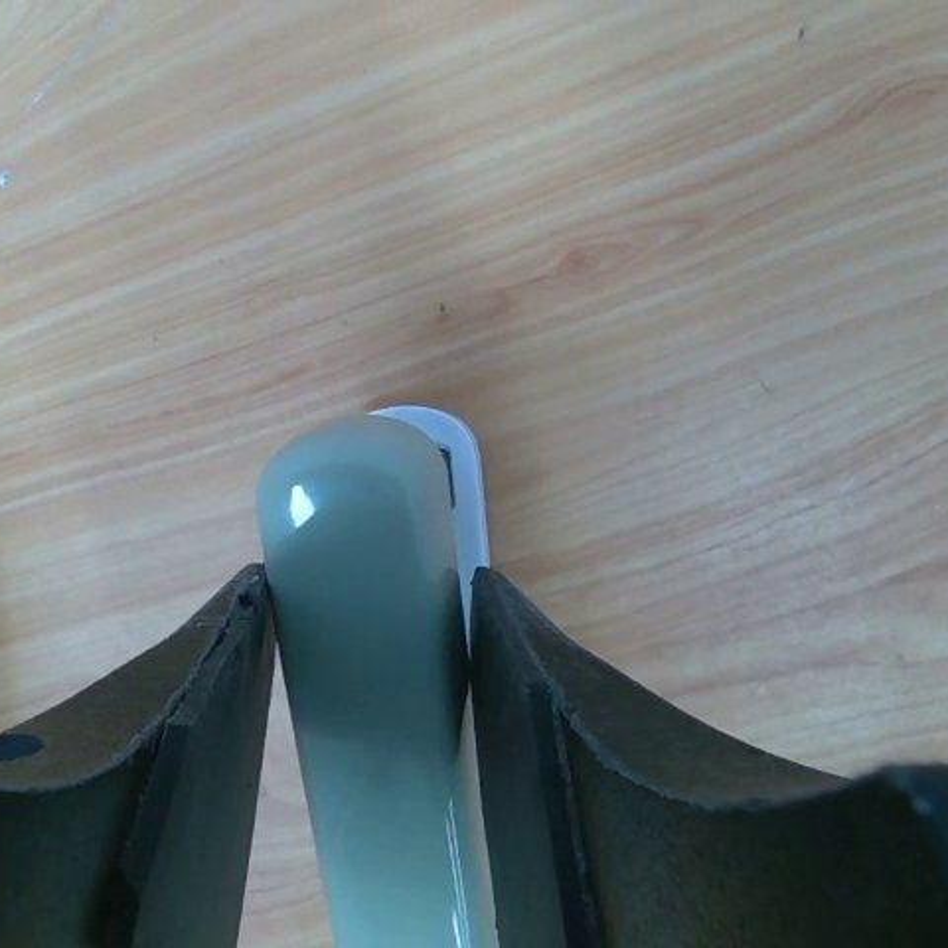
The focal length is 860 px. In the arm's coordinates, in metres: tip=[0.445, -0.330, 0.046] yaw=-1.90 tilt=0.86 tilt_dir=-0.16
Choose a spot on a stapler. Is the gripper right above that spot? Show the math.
Stapler: pixel (372, 652)
Spot straight below the gripper: (370, 581)
Gap right in the picture ≈ 0.004 m
Gap up in the picture ≈ -0.007 m
Picture right, in the arm's axes = (cos(yaw), sin(yaw)) = (cos(-1.90), sin(-1.90)) = (-0.323, -0.946)
Picture up, in the arm's axes = (-sin(yaw), cos(yaw)) = (0.946, -0.323)
Move = gap right × picture right + gap up × picture up = 0.004 × (-0.323, -0.946) + (-0.007) × (0.946, -0.323) = (-0.008, -0.002) m
New position = tip + move = (0.445, -0.330) + (-0.008, -0.002) = (0.437, -0.332) m
Length of the move = √((-0.008)² + (-0.002)²) = 0.008 m
Lined up (within 0.02 m)? 0.008 < 0.02, so yes
